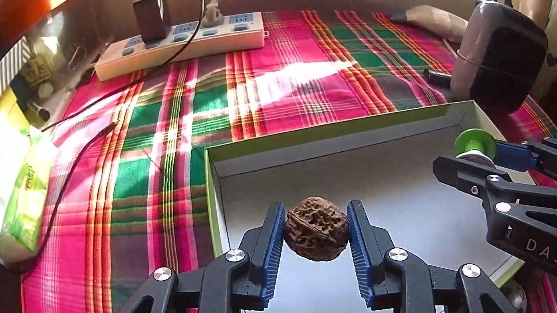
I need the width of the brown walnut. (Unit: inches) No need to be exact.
1 inch

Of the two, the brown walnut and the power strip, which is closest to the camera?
The brown walnut

